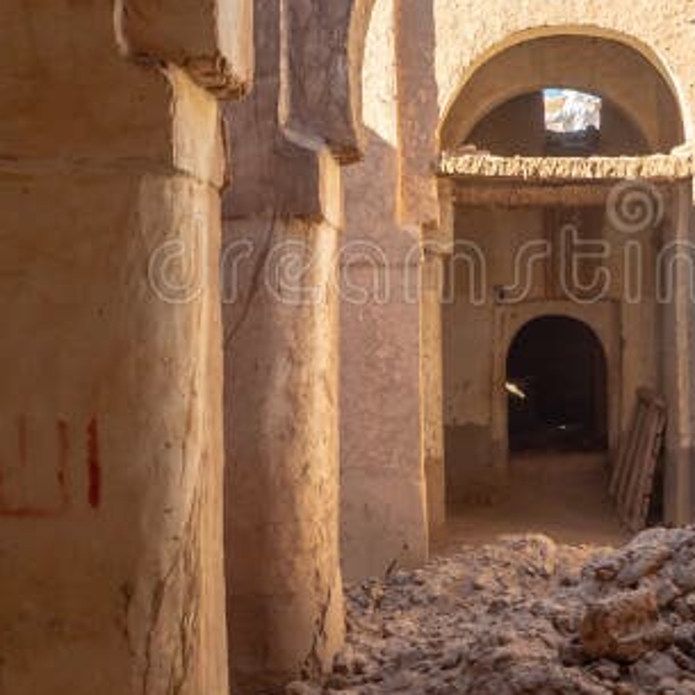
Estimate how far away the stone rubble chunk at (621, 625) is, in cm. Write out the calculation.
Endpoints: (576, 631), (668, 631)
Real size ≈ 31.9 cm
Size in the image = 668 − 576 = 92 px
Focal length ≈ 1200 px
Depth = focal length × real size ÷ size in the image = 1200 × 31.9 ÷ 92 = 416.1 cm
